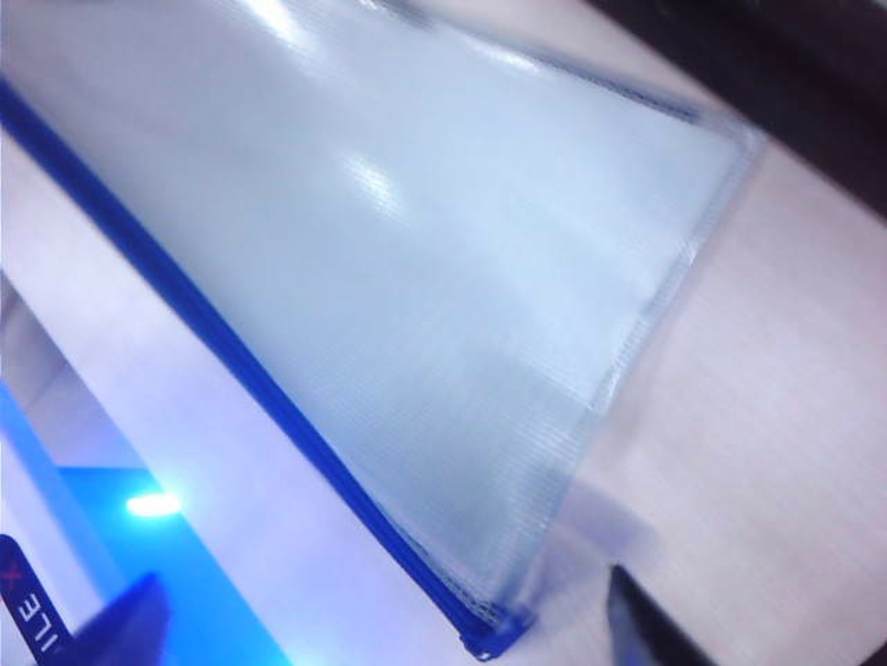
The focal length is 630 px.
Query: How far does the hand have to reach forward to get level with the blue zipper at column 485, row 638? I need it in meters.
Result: about 0.104 meters
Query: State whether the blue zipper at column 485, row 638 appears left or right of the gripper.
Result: right
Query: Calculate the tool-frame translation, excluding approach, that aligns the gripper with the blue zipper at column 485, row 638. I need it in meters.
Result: right: 0.022 meters, down: 0.177 meters
